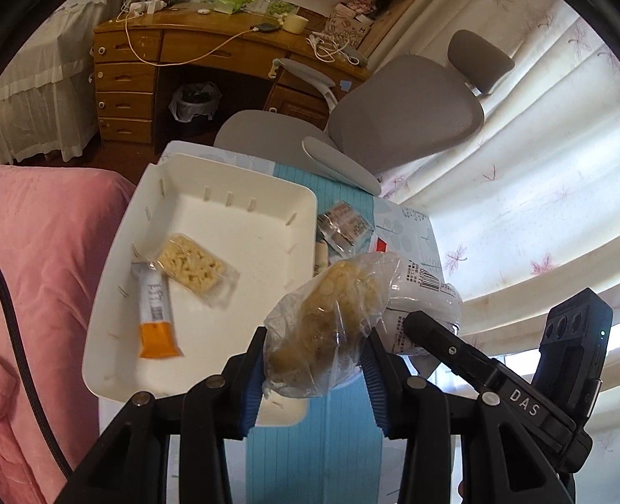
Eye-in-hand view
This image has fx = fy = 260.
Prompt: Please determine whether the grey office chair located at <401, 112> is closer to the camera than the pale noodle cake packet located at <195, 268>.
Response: No.

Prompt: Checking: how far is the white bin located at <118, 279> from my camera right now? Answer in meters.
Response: Its depth is about 0.242m.

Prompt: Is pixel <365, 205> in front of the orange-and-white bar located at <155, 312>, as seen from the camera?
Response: No.

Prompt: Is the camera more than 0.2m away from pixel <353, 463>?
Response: Yes.

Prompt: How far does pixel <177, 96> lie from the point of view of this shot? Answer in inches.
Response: That's 40.2in.

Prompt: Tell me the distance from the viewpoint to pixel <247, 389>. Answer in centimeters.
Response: Approximately 7.3cm.

